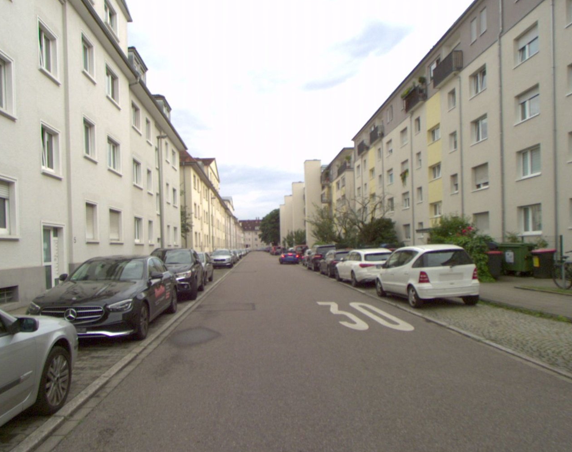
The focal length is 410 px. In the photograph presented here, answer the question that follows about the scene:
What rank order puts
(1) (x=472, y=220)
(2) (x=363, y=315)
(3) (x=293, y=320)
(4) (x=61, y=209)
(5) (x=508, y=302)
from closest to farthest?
(3) (x=293, y=320) → (2) (x=363, y=315) → (5) (x=508, y=302) → (4) (x=61, y=209) → (1) (x=472, y=220)

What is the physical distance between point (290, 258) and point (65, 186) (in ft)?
88.5

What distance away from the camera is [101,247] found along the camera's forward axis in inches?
619

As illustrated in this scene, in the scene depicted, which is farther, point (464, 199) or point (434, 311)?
point (464, 199)

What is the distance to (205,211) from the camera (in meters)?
51.5

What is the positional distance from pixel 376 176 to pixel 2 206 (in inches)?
1545

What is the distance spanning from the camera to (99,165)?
1598cm

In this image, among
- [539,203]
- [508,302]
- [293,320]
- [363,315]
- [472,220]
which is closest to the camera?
[293,320]

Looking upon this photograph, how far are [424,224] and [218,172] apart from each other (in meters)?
43.1

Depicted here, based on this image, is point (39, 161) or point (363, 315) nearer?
point (363, 315)

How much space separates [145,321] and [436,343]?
509 cm

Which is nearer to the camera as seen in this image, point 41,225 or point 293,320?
point 293,320

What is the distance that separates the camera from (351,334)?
25.8 feet

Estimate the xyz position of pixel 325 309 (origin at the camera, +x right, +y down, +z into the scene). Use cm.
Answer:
(101, 228, 1106)

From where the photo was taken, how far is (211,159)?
204 ft

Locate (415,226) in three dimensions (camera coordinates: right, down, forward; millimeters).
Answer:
(10339, 131, 34437)

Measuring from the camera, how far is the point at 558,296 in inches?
448

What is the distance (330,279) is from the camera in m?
21.3

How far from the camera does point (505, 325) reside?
8778 mm

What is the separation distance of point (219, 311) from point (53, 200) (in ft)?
21.3

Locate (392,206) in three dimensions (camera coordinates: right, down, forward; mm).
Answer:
(10120, -1728, 41251)

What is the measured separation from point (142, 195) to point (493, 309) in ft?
60.4

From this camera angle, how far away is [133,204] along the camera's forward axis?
68.3 ft
